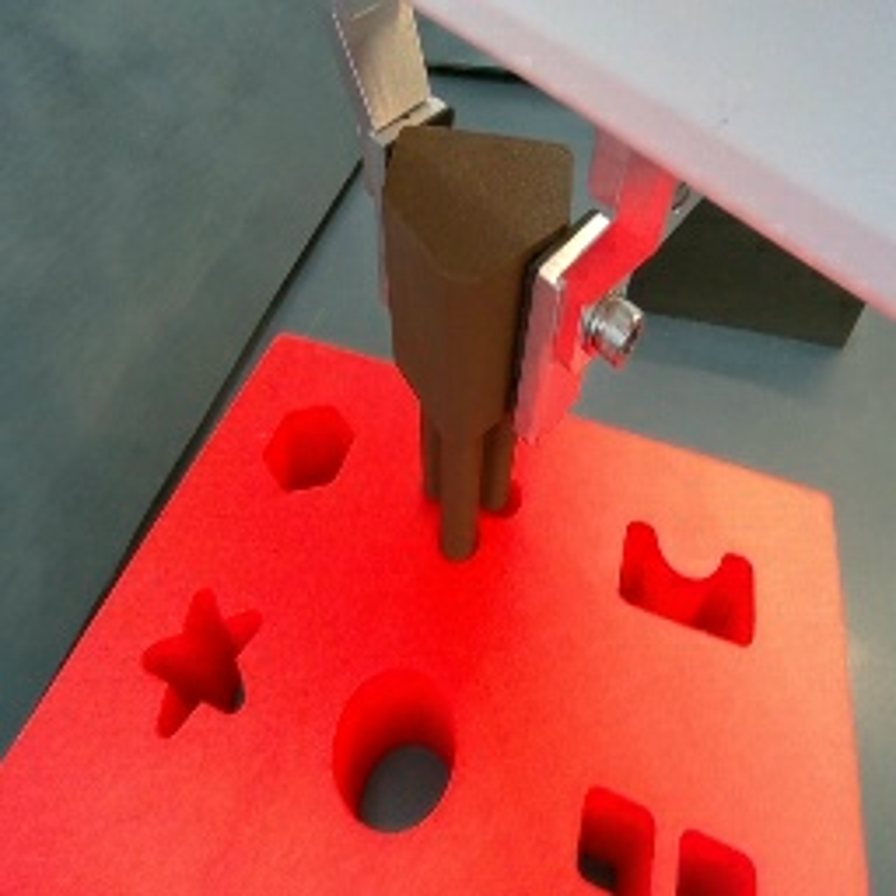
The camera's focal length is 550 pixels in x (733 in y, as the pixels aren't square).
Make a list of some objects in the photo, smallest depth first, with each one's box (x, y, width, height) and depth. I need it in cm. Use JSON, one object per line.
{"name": "red shape sorting board", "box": [0, 340, 868, 556], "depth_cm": 16.3}
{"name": "dark grey block", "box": [630, 200, 234, 146], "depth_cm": 29.7}

